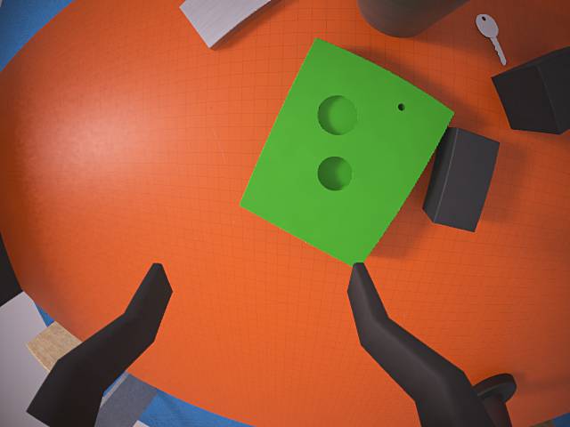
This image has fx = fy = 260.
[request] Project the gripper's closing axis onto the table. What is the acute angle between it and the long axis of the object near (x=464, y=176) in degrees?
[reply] 82 degrees
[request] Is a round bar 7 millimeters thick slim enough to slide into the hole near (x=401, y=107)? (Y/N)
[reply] N
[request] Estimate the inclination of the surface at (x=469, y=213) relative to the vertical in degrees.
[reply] 90 degrees
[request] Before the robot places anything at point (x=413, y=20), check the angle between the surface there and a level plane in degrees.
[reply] 83 degrees
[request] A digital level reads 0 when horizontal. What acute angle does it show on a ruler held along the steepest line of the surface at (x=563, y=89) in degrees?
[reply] 0 degrees
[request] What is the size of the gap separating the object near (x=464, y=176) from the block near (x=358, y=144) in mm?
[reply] 4 millimeters
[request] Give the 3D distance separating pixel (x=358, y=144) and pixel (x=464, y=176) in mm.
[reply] 76 millimeters
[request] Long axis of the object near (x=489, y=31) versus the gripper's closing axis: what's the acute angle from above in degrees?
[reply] 75 degrees
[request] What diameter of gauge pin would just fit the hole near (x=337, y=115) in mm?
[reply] 27 millimeters
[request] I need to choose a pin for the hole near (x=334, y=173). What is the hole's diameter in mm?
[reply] 24 millimeters
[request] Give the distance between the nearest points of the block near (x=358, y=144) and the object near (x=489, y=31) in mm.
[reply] 76 millimeters
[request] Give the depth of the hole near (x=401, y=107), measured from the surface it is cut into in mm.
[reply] 8 millimeters
